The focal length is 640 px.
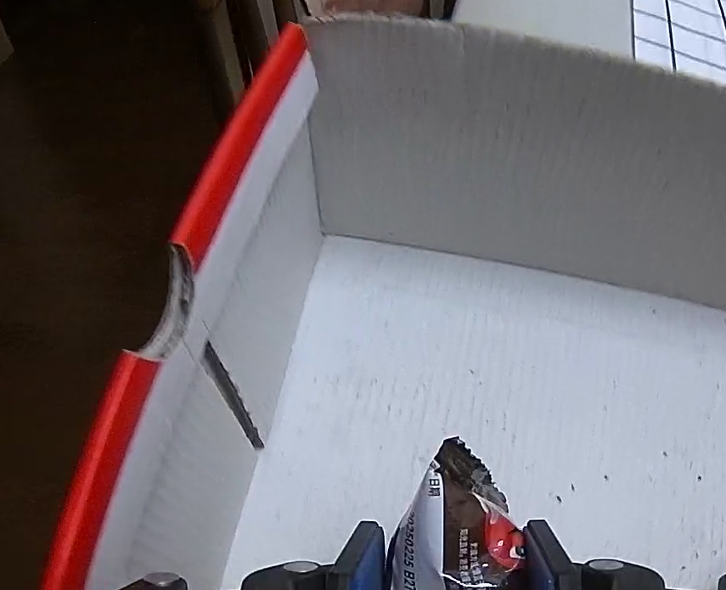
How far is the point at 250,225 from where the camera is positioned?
0.17m

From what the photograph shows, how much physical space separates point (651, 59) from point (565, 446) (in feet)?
0.86

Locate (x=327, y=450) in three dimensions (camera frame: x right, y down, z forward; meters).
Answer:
(-0.013, 0.055, 0.223)

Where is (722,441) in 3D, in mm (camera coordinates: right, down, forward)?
(139, 55, 214)

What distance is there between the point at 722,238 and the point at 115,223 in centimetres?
121.3

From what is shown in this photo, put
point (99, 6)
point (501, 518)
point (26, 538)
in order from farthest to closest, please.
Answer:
point (99, 6), point (26, 538), point (501, 518)

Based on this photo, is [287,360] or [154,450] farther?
[287,360]

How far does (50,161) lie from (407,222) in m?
1.38

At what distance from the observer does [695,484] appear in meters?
0.21

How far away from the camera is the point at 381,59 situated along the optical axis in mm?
194

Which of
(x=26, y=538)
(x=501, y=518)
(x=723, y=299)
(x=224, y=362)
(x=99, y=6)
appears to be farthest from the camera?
(x=99, y=6)

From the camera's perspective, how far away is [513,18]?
0.37 metres

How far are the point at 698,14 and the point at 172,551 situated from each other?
1.515ft

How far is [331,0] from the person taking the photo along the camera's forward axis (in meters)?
0.64

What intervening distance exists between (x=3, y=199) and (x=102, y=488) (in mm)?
1463

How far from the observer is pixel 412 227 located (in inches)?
10.11

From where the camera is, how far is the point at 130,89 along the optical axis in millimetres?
1487

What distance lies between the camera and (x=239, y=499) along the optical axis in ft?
0.68

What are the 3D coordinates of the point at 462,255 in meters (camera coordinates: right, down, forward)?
(0.041, -0.017, 0.264)

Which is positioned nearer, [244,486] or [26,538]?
[244,486]

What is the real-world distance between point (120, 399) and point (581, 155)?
0.540 feet

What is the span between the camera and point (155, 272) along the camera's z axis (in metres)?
1.16
